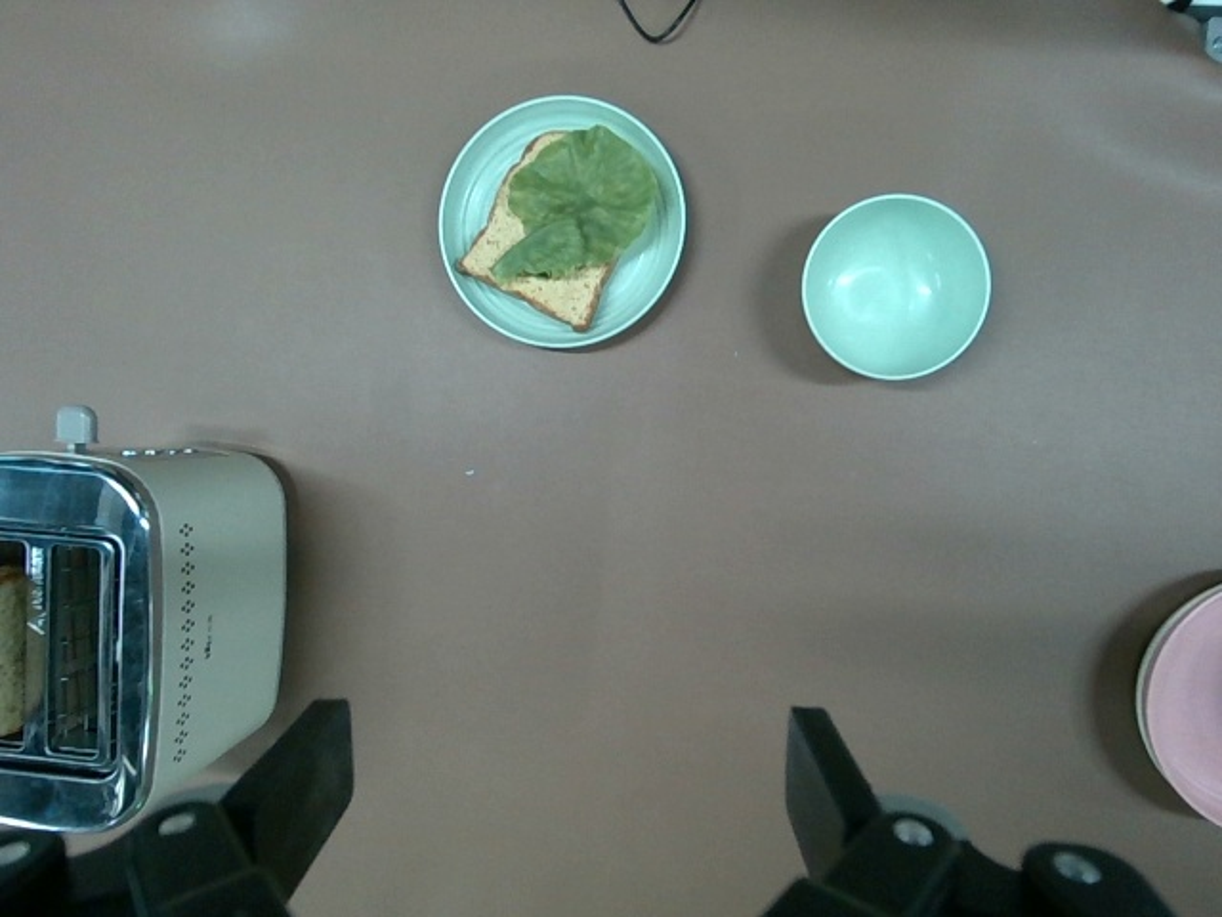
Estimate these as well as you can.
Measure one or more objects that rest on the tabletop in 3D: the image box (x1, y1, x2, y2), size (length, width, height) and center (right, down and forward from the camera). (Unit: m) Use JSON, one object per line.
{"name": "mint green bowl", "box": [802, 195, 991, 380], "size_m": [0.134, 0.129, 0.044], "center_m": [0.214, -0.128, 0.568]}
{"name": "mint green plate", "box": [439, 96, 685, 348], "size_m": [0.198, 0.198, 0.016], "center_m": [-0.040, -0.191, 0.604]}

